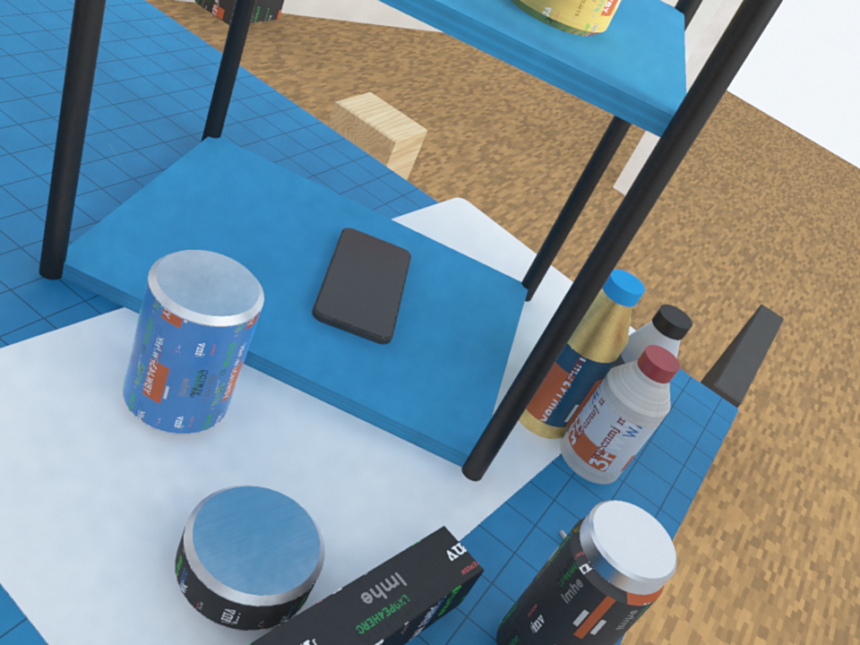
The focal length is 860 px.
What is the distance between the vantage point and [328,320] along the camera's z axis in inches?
28.16

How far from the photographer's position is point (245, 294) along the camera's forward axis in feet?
1.831

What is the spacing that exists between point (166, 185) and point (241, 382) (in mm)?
236

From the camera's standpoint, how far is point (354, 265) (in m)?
0.785

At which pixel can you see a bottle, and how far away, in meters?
(585,358), 0.684 meters

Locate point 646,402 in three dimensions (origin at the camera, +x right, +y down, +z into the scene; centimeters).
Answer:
(16.8, 6.2, 66.8)

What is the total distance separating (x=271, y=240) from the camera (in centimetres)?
78.1

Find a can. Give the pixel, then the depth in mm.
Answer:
[249, 557], 500 mm

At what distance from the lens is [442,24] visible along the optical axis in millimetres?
495

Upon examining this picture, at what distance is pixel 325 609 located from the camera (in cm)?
48.6

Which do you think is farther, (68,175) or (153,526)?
(68,175)

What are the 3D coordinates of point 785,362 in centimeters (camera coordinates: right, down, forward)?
(106.8, 12.0, 259.1)

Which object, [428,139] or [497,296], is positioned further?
[428,139]

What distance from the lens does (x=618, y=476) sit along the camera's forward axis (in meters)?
0.725

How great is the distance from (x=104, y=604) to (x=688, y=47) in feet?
16.026

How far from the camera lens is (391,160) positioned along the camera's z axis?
1957 millimetres

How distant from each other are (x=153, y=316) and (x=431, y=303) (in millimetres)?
315

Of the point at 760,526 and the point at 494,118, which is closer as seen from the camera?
the point at 760,526

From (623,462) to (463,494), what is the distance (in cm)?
14.4
